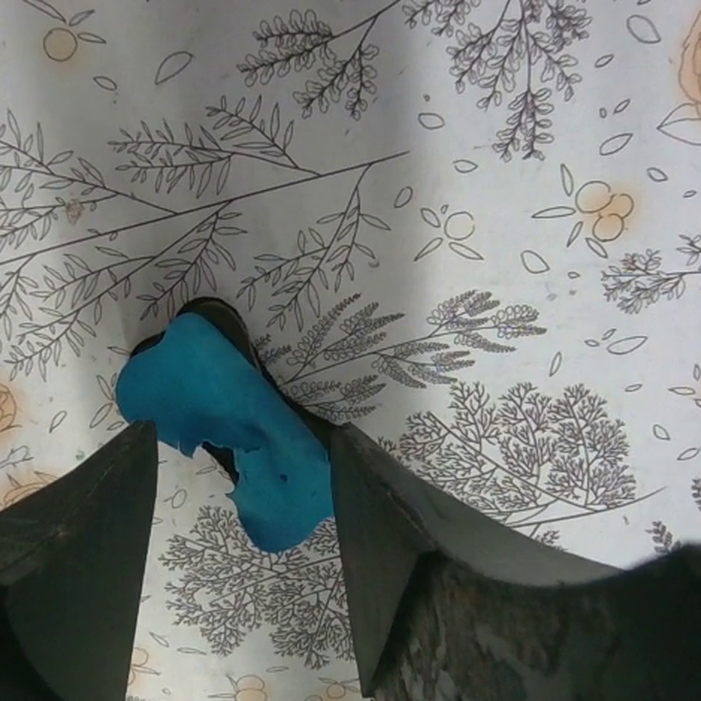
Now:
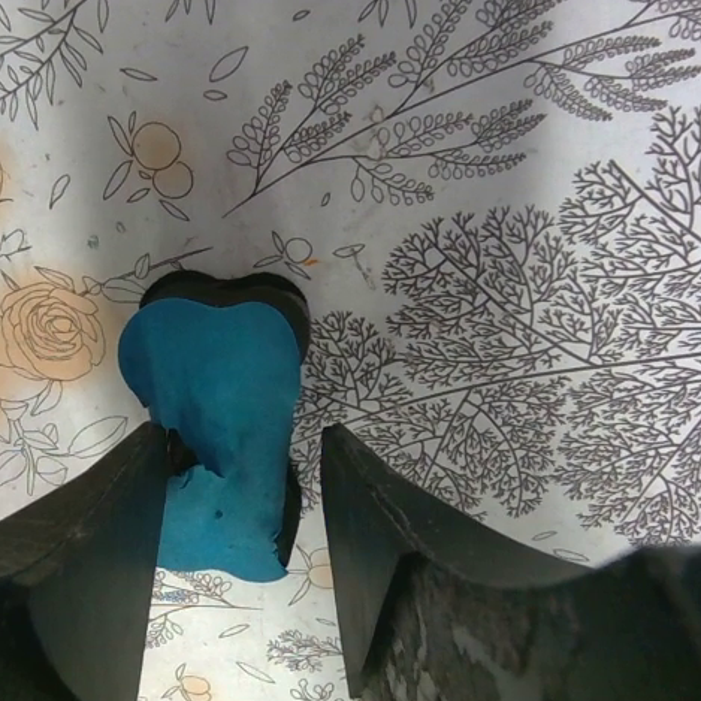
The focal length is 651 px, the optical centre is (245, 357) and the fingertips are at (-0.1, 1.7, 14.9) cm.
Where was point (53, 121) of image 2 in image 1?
[57, 376]
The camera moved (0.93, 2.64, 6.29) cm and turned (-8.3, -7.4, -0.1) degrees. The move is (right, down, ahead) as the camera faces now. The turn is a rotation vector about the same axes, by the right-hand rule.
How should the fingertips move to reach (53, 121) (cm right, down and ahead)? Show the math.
In image 1: (57, 376)
Lens distortion: small
With the camera's turn undone = (57, 376) rotated by (8.3, 7.4, 0.1) degrees = (145, 282)
Shift in y = 282 - 121 = 161 px
Pixels from centre = 282 - 357 = -75 px
Depth = (focal length * move down - pixels from centre * move ahead) / shift = (651 * 2.64 - (-75) * 6.29) / 161 = (1718.64 - (-471.75)) / 161 = 2190.39 / 161 = 13.6 cm
Right of the camera = (x - centre x) * depth / focal length = (53 - 245) * 13.6 / 651 = -4.0 cm
Down from the camera = (y - centre y) * depth / focal length = (121 - 357) * 13.6 / 651 = -4.9 cm
Offset = (right, down, depth) - fingertips = (-4.0, -4.9, 13.6) - (-0.1, 1.7, 14.9) = (-3.9, -6.6, -1.3) cm
Is that point where the fingertips would close? no
